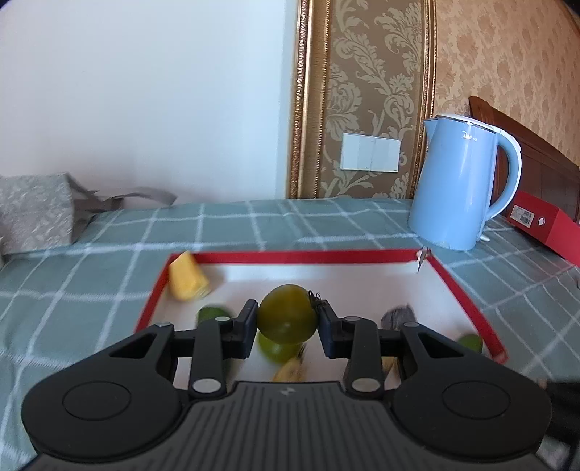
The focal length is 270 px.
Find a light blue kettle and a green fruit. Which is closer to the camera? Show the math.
Light blue kettle: at (450, 213), depth: about 40.7 cm
Green fruit: at (286, 316), depth: about 13.1 cm
Depths: 13.1 < 40.7
Closer: green fruit
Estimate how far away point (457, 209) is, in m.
0.401
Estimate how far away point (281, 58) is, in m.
0.557
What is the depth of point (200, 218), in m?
0.459
